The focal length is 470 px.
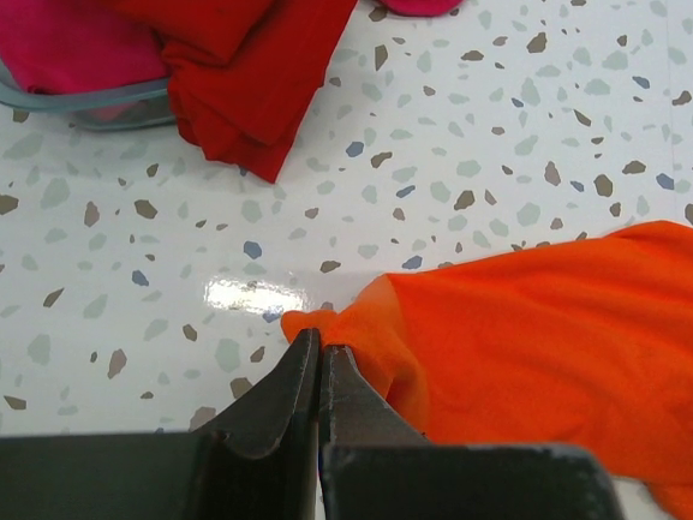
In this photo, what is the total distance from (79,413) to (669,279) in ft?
1.388

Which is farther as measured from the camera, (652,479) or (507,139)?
(507,139)

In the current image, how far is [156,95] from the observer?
0.997ft

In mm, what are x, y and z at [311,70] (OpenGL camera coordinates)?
(-23, 125, -309)

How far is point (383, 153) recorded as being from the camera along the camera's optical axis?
1.228 feet

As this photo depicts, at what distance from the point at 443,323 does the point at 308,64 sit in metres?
0.197

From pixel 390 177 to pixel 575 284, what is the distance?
0.157m

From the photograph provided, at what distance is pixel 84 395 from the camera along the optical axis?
1.068 ft

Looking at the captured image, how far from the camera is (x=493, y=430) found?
30.3cm

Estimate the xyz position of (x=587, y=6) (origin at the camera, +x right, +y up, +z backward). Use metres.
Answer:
(0.213, 0.224, -0.411)

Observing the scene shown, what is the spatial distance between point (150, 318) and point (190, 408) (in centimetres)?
7.2

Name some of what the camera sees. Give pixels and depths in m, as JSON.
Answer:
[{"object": "orange t-shirt", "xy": [557, 335], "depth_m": 0.317}]

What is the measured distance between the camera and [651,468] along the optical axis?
0.288 meters

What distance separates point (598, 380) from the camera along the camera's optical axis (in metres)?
0.302

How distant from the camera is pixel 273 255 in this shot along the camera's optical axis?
13.86 inches

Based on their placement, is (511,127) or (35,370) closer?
(35,370)

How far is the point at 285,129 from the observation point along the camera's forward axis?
32.5cm

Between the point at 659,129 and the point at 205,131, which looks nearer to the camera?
the point at 205,131
